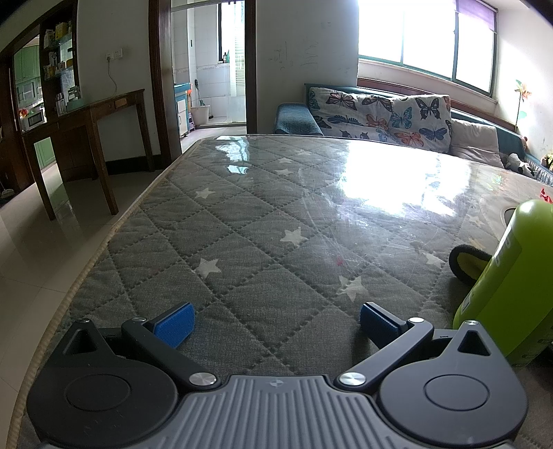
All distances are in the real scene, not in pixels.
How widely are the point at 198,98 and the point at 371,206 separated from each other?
417.1cm

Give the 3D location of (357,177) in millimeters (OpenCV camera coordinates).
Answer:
(105, -86, 319)

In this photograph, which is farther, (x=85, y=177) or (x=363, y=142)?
(x=85, y=177)

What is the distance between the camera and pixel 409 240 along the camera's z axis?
0.699ft

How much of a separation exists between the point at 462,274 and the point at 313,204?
0.16 metres

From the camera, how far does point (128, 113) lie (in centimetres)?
173.4

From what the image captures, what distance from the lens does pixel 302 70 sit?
158.5 centimetres

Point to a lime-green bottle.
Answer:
(508,283)

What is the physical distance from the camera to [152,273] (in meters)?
0.18

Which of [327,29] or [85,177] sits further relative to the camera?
[85,177]

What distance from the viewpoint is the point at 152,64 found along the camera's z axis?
1.51 meters

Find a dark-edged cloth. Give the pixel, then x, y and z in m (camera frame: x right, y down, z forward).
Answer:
(467, 258), at (0.147, 0.012, 0.159)

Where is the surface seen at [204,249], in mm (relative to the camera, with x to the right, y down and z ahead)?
(-59, 5, 202)

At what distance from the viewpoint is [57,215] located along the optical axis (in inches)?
60.82

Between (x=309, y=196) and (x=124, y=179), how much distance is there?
227.2 cm

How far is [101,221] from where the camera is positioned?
145.6 cm

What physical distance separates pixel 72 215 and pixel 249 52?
72.58 inches

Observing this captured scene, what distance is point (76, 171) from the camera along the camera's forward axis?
200.8 centimetres

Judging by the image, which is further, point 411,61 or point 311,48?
point 411,61
